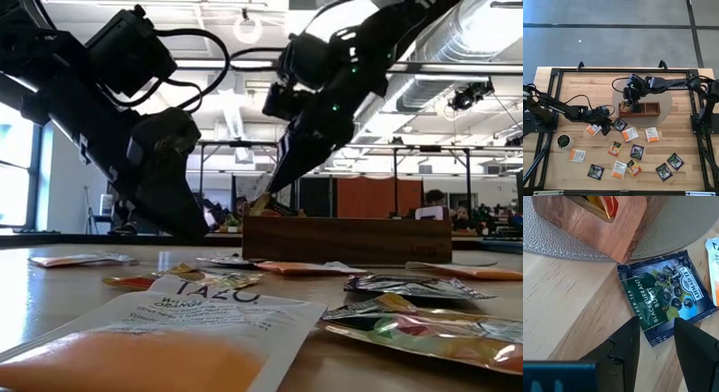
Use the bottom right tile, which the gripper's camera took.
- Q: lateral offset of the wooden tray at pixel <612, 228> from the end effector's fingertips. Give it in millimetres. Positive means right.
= -32
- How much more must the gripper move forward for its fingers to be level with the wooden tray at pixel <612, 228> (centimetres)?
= 2.8
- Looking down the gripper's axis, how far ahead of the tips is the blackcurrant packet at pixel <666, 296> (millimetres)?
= 41
